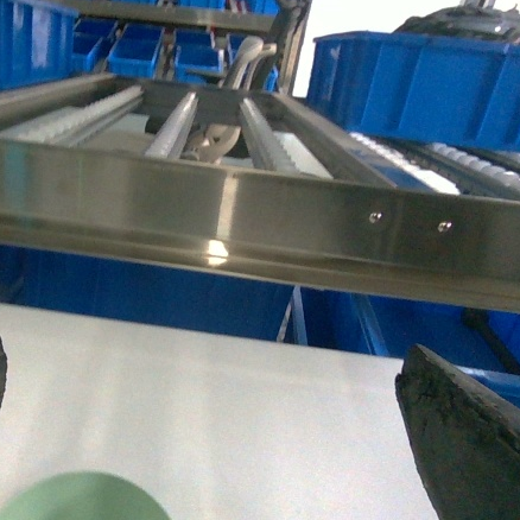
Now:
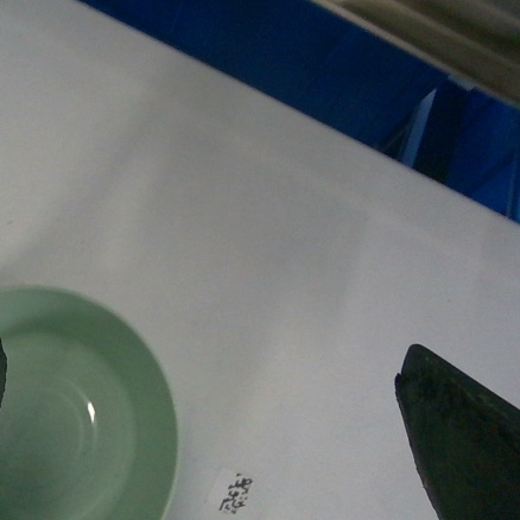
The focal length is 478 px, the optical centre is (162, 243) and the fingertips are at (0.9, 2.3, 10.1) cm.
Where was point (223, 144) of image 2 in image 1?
[156, 365]
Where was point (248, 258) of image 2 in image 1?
[198, 433]
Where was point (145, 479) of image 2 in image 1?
out of view
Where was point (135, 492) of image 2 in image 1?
out of view
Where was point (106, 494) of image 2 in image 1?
out of view
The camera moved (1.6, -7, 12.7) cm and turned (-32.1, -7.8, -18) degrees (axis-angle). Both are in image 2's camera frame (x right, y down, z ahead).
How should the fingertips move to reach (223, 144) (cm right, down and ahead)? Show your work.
Match in image 1: (156, 365)
Lens distortion: small
Corrected for the turn = (156, 365) rotated by (32.1, 7.8, 18) degrees = (228, 96)
Parallax in y = 96 - 144 = -48 px
Pixels from centre = 96 - 243 = -147 px
Depth = (focal length × move down - pixels from centre × move ahead) / parallax = (478 × (-7) - (-147) × 12.7) / (-48) = (-3346 - (-1866.9)) / (-48) = -1479.1 / (-48) = 30.8 cm
Right of the camera = (x - centre x) × depth / focal length = (223 - 162) × 30.8 / 478 = 3.9 cm
Down from the camera = (y - centre y) × depth / focal length = (144 - 243) × 30.8 / 478 = -6.4 cm
From the fingertips = (right, down, depth) - fingertips = (3.9, -6.4, 30.8) - (0.9, 2.3, 10.1) = (3.0, -8.7, 20.7) cm
Between the fingers? no
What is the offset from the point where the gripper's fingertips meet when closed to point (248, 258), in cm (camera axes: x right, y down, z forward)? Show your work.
Match in image 1: (198, 433)
Lens distortion: small
Corrected for the turn = (198, 433) rotated by (32.1, 7.8, 18) degrees = (244, 172)
Parallax in y = 172 - 258 = -86 px
Pixels from centre = 172 - 243 = -71 px
Depth = (focal length × move down - pixels from centre × move ahead) / parallax = (478 × (-7) - (-71) × 12.7) / (-86) = (-3346 - (-901.7)) / (-86) = -2444.3 / (-86) = 28.4 cm
Right of the camera = (x - centre x) × depth / focal length = (248 - 162) × 28.4 / 478 = 5.1 cm
Down from the camera = (y - centre y) × depth / focal length = (258 - 243) × 28.4 / 478 = 0.9 cm
From the fingertips = (right, down, depth) - fingertips = (5.1, 0.9, 28.4) - (0.9, 2.3, 10.1) = (4.2, -1.4, 18.3) cm
Between the fingers? no
